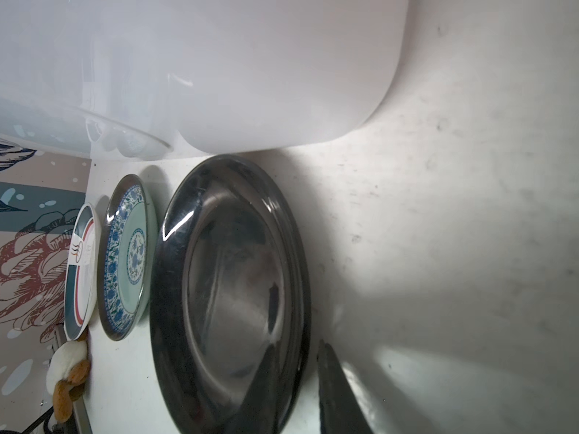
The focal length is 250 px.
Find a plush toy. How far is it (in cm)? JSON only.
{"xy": [69, 367], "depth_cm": 32.2}
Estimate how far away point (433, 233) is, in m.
0.083
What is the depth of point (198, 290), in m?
0.161
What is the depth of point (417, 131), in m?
0.087
